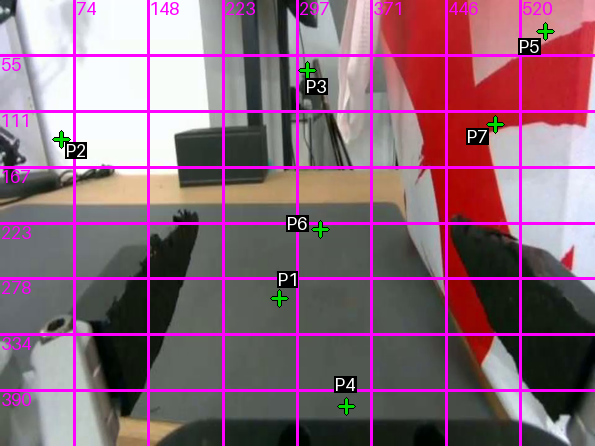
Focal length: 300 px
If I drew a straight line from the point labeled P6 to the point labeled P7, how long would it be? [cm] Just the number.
33.4

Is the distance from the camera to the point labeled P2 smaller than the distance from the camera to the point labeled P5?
no

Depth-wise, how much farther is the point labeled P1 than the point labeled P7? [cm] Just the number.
17.5

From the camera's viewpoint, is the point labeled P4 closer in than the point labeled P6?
yes

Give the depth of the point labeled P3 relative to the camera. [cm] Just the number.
288.1

